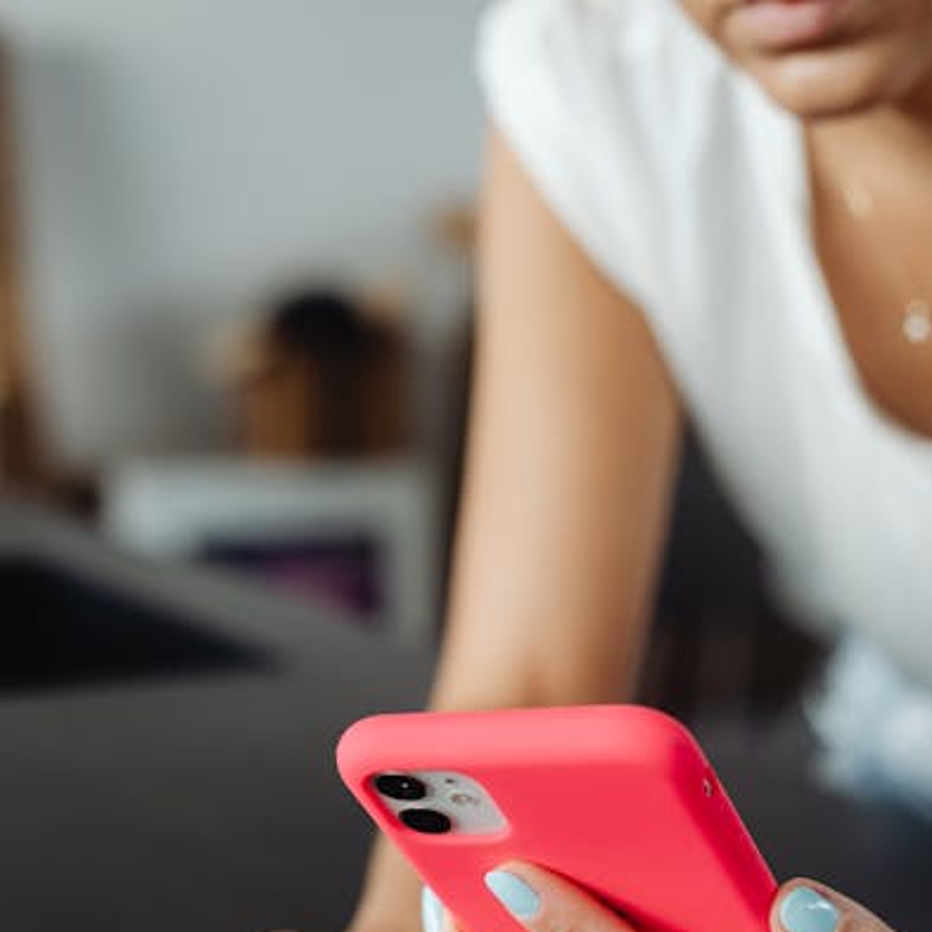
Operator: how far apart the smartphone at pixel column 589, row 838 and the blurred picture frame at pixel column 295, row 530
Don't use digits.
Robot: two hundred sixty-nine centimetres
